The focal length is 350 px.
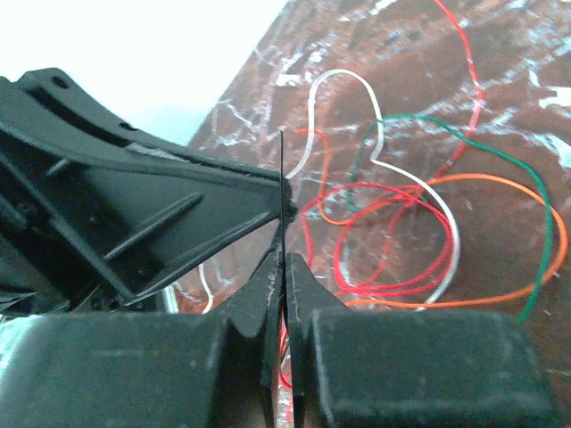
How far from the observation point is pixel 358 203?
0.853 ft

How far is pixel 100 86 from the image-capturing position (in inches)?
22.65

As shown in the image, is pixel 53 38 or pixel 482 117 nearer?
pixel 482 117

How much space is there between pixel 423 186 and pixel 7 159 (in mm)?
213

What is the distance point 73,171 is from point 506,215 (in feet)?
0.665

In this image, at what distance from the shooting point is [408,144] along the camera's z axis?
9.84 inches

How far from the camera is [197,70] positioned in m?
0.620

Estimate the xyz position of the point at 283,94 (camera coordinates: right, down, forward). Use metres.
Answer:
(-0.006, -0.153, 0.439)

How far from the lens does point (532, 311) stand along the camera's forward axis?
15.3cm

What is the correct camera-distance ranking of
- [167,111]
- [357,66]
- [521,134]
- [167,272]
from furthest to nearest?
[167,111], [357,66], [521,134], [167,272]

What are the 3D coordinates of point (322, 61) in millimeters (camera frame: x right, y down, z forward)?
(40, -180, 403)

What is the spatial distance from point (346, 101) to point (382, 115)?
0.191 feet

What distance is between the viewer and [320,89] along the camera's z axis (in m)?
0.377

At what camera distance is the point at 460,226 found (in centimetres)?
19.5

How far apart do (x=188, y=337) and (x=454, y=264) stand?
0.604 ft

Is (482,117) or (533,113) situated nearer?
(533,113)

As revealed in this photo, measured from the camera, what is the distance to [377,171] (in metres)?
0.260

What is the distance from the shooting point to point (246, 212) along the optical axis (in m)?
0.144

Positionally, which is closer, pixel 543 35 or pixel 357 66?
pixel 543 35

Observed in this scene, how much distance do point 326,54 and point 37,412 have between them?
431mm

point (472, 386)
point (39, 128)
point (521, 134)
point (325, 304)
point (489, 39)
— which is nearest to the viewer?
point (472, 386)

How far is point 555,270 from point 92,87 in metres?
0.652

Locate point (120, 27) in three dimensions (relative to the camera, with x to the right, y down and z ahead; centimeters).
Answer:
(-26.4, -30.0, 54.8)
